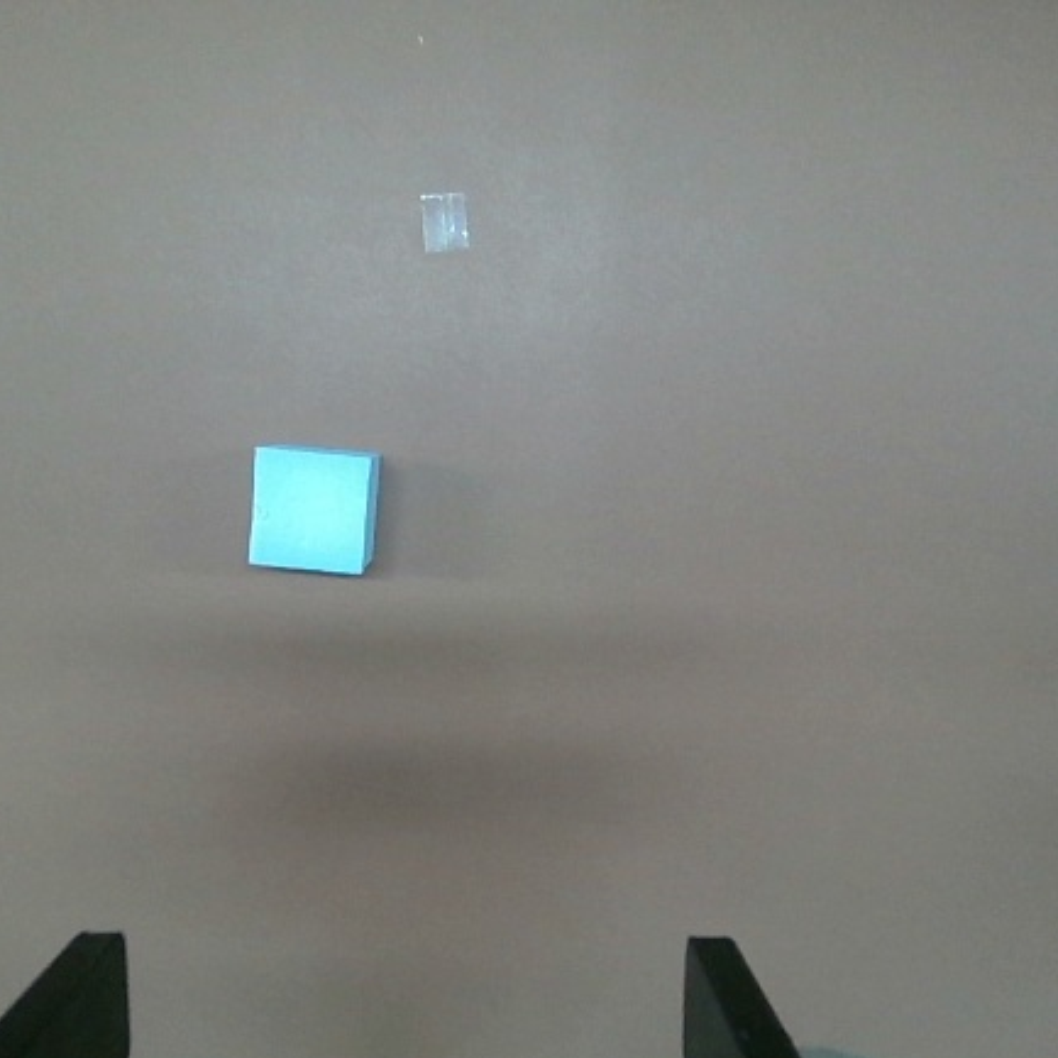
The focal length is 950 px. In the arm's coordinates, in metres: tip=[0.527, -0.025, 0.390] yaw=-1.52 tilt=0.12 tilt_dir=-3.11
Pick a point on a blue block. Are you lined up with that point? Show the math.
Blue block: pixel (311, 519)
Spot straight below the gripper: (453, 560)
Gap right in the image ≈ -0.071 m
Gap up in the image ≈ 0.033 m
Image right, in the arm's axes = (cos(yaw), sin(yaw)) = (cos(-1.52), sin(-1.52)) = (0.051, -0.999)
Image up, in the arm's axes = (-sin(yaw), cos(yaw)) = (0.999, 0.051)
Move = gap right · image right + gap up · image up = -0.071 · (0.051, -0.999) + 0.033 · (0.999, 0.051) = (0.029, 0.073) m
Goal = tip + move = (0.527, -0.025) + (0.029, 0.073) = (0.556, 0.048) m
Length of the move = √(0.029² + 0.073²) = 0.079 m
Lined up (within 0.02 m)? 0.079 ≥ 0.02, so no
